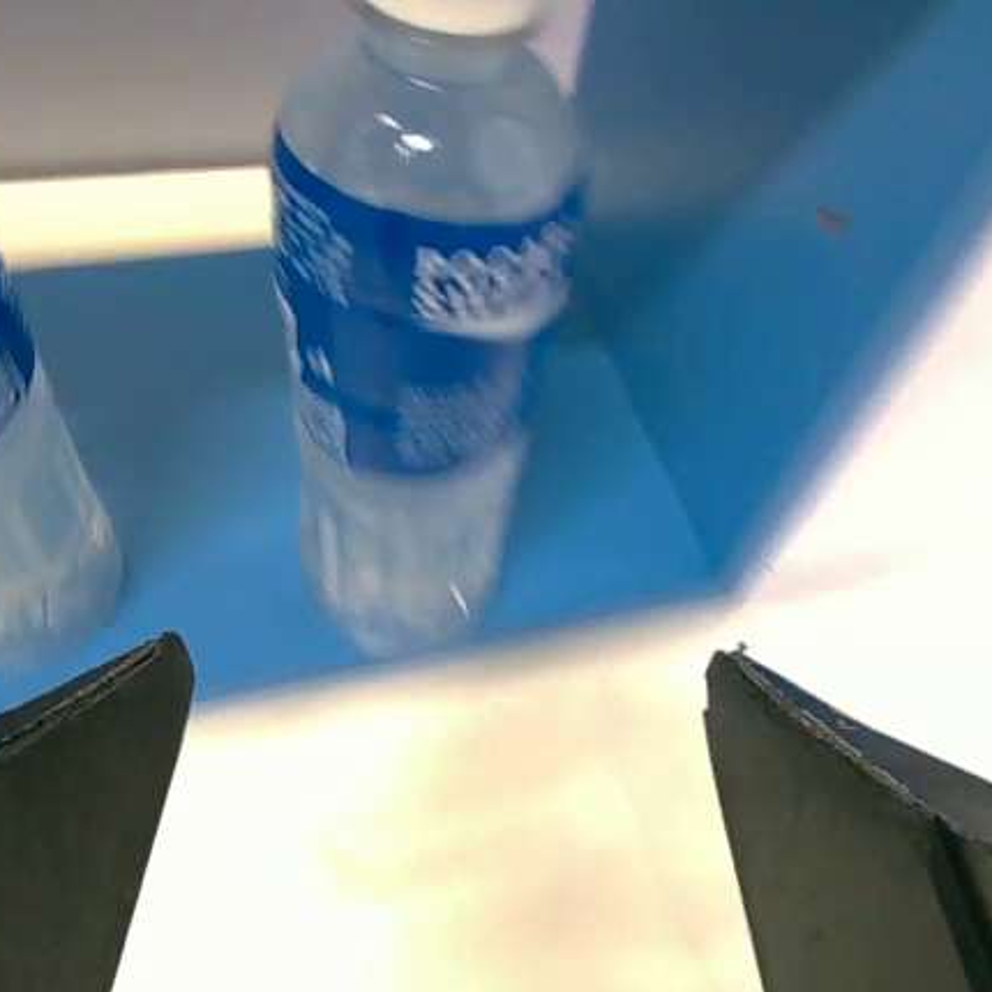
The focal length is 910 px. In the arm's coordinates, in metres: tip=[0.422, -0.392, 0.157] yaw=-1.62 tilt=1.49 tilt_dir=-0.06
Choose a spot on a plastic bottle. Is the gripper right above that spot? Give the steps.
Plastic bottle: at (425, 144)
Going straight down, the gripper lands at: (390, 883)
Gap right in the image ≈ -0.012 m, ignoring height (the point only appears right of the landing spot because of the viewpoint)
Gap up in the image ≈ 0.062 m
Image right, in the arm's axes = (cos(yaw), sin(yaw)) = (cos(-1.62), sin(-1.62)) = (-0.049, -0.999)
Image up, in the arm's axes = (-sin(yaw), cos(yaw)) = (0.999, -0.049)
Move = gap right × image right + gap up × image up = -0.012 × (-0.049, -0.999) + 0.062 × (0.999, -0.049) = (0.063, 0.009) m
Goal = tip + move = (0.422, -0.392) + (0.063, 0.009) = (0.485, -0.383) m
Distance to move = √(0.063² + 0.009²) = 0.064 m
Lined up (within 0.02 m)? 0.064 ≥ 0.02, so no
